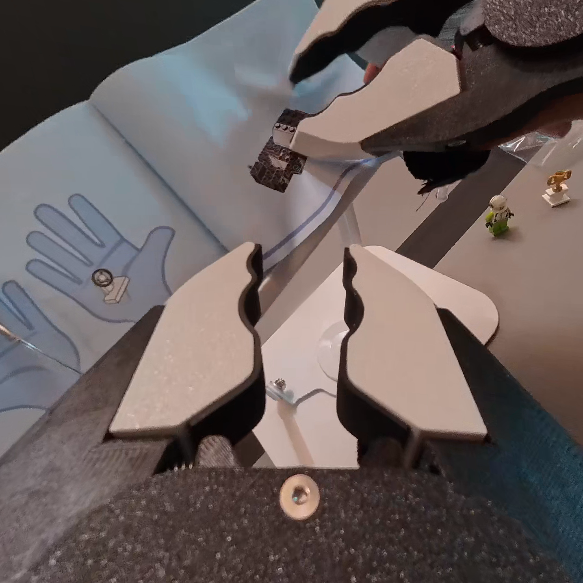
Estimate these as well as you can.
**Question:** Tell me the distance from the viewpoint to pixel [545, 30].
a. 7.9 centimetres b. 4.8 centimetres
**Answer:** a.

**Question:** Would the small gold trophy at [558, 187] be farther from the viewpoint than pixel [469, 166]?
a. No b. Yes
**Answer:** b.

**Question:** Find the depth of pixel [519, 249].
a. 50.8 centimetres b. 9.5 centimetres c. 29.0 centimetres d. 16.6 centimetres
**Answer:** c.

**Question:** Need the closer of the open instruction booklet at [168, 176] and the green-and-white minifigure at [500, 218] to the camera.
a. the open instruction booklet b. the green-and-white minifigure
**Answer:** a.

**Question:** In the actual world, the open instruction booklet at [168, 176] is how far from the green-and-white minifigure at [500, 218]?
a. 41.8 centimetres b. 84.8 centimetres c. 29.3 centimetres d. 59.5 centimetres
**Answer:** c.

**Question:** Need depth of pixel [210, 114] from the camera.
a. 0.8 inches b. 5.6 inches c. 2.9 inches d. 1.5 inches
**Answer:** b.

